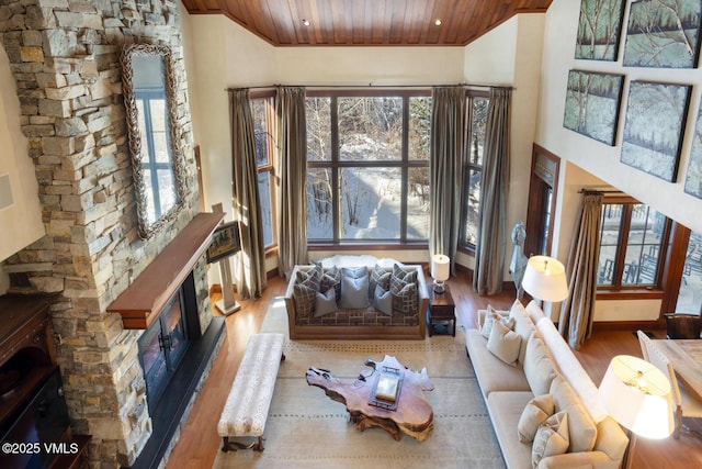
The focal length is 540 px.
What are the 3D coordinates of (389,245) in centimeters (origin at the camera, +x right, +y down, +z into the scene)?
(69, 19, 952)

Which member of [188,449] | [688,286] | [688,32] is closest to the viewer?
[688,32]

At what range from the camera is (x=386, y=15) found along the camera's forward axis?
7742mm

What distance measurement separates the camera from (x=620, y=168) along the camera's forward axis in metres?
5.27

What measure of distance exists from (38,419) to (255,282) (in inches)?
172

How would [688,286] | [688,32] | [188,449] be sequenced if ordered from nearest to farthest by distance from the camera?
[688,32]
[188,449]
[688,286]

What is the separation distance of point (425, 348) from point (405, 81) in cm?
425

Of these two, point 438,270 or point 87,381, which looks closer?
point 87,381

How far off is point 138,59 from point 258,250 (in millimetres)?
3967

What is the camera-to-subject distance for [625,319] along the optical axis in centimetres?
753

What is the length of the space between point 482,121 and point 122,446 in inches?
263

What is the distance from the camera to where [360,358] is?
22.9 feet

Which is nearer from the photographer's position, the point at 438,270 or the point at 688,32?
the point at 688,32

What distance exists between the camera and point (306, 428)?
5746 mm

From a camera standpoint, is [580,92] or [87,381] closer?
[87,381]

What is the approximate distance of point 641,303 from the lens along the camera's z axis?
7.46 m

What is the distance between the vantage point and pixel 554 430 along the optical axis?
452 cm

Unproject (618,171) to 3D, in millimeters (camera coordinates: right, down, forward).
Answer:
(2646, -619, 5316)

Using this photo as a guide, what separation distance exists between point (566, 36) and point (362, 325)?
4.51m

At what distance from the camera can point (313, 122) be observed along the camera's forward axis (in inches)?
352

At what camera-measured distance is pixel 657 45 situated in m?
4.61

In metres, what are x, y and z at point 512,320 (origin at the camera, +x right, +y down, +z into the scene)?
(1.92, 1.01, 6.36)

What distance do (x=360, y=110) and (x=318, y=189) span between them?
150 centimetres
